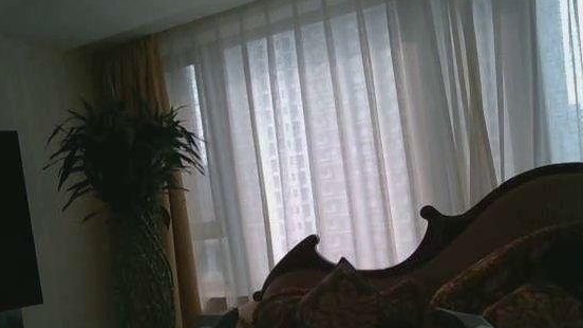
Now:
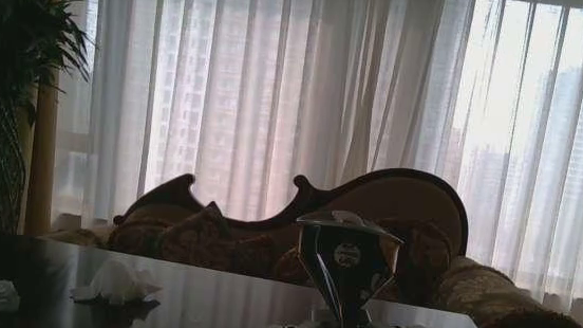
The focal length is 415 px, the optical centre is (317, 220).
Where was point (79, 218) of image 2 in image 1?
[224, 299]
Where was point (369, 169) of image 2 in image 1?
[499, 179]
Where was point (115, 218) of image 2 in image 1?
[254, 294]
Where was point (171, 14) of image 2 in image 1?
[261, 92]
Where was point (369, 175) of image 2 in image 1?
[503, 184]
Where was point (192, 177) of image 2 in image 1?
[316, 237]
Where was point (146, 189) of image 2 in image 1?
[275, 256]
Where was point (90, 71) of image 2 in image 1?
[204, 164]
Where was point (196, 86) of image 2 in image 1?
[297, 148]
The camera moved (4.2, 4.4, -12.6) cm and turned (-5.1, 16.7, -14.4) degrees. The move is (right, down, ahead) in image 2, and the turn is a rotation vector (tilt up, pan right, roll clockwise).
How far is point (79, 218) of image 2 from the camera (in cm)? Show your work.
Match in image 1: (224, 299)
Lens distortion: small
Corrected for the turn = (224, 299) rotated by (5.1, -16.7, 14.4) degrees = (72, 224)
Parallax in x = 72 − 79 = -7 px, too small to triangulate
Depth by eye ≈ 268.9 cm
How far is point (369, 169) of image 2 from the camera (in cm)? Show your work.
Match in image 1: (499, 179)
Lens distortion: small
Corrected for the turn = (499, 179) rotated by (5.1, -16.7, 14.4) degrees = (378, 175)
Parallax in x = 378 − 369 = 9 px, too small to triangulate
Depth by eye ≈ 246.5 cm
